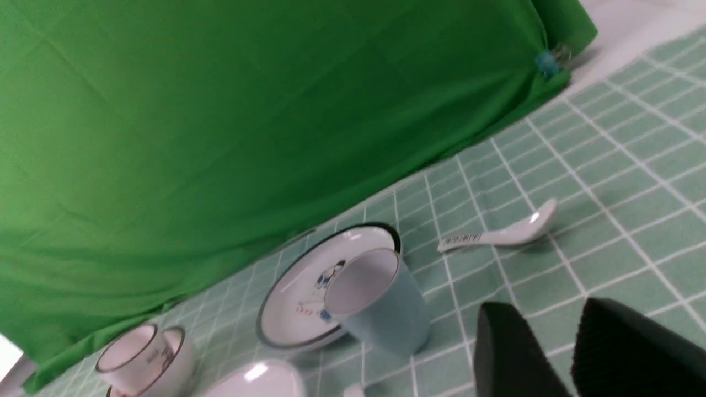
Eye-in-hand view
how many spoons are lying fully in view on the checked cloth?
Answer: there's one.
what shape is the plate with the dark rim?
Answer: it's round.
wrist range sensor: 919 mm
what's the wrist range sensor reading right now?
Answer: it's reading 919 mm.
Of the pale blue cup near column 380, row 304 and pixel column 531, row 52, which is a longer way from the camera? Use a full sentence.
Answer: From the camera's viewpoint, the farther of the pale blue cup near column 380, row 304 and pixel column 531, row 52 is pixel column 531, row 52.
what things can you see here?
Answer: there's a cup, a plate with a dark rim, a spoon, some other white dishes, a checked cloth and a green cloth behind them.
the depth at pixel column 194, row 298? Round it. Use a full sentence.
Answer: The photo places pixel column 194, row 298 at a depth of 31 in.
